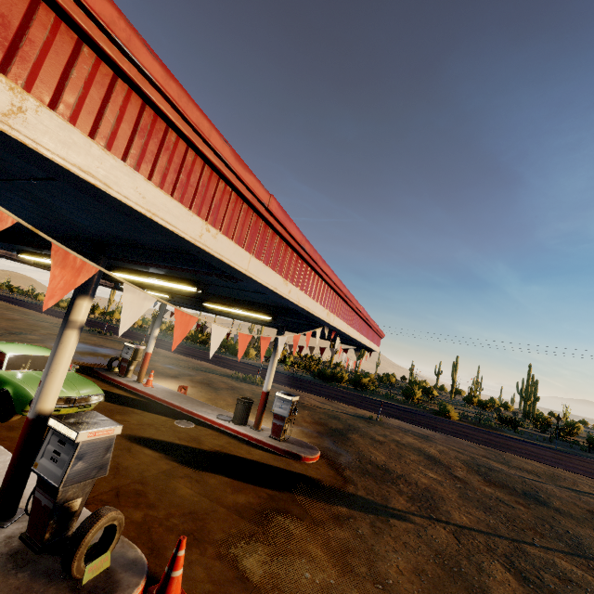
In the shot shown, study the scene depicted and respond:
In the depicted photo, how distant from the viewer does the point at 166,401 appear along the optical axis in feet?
38.5

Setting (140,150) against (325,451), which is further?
(325,451)

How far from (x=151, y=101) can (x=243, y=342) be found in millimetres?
2542

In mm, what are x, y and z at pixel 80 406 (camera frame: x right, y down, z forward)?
(-5855, 2971, 8023)

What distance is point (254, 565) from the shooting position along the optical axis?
186 inches

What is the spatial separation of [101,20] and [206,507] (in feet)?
23.5

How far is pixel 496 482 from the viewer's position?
1131cm

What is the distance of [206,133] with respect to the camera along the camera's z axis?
79.5 inches

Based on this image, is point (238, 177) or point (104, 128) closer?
point (104, 128)

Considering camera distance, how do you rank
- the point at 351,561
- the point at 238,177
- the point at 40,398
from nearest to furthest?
the point at 238,177, the point at 40,398, the point at 351,561

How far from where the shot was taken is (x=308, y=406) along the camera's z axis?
672 inches

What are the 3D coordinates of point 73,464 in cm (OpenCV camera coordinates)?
(-286, 215, 381)

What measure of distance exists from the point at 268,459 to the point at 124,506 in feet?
14.4

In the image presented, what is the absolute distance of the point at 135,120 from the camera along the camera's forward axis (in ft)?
5.51

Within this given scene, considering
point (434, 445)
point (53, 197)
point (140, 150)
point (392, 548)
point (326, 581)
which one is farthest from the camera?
point (434, 445)

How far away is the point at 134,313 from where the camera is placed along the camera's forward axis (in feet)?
7.32

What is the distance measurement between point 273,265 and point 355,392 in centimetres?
2907

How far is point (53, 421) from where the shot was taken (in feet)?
13.3

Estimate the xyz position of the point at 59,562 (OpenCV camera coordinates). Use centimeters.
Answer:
(-293, 328, 367)

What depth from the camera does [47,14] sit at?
1.27 meters

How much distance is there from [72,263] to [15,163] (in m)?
1.29

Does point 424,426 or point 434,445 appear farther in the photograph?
point 424,426

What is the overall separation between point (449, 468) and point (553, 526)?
11.4 ft
